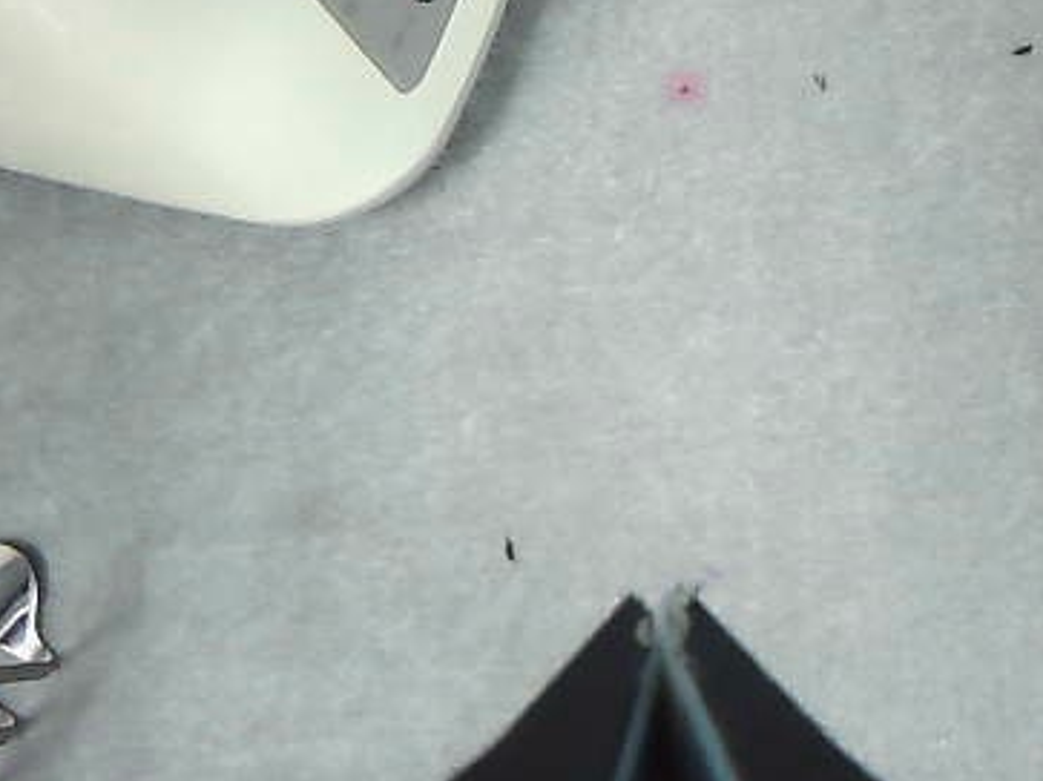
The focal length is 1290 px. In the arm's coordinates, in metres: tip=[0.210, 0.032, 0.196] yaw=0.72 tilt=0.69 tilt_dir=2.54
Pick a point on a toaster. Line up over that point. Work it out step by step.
Toaster: at (119, 4)
Spot straight below the gripper: (830, 707)
Error right in the image: about -0.113 m
Error up in the image: about 0.115 m
Image right, in the arm's axes = (cos(yaw), sin(yaw)) = (cos(0.72), sin(0.72)) = (0.752, 0.659)
Image up, in the arm's axes = (-sin(yaw), cos(yaw)) = (-0.659, 0.752)
Move = error right * image right + error up * image up = -0.113 * (0.752, 0.659) + 0.115 * (-0.659, 0.752) = (-0.161, 0.012) m
Goal = tip + move = (0.210, 0.032) + (-0.161, 0.012) = (0.049, 0.044) m
Length of the move = sqrt((-0.161)^2 + 0.012^2) = 0.161 m
Lined up before the move (within 0.02 m)? 0.161 >= 0.02, so no
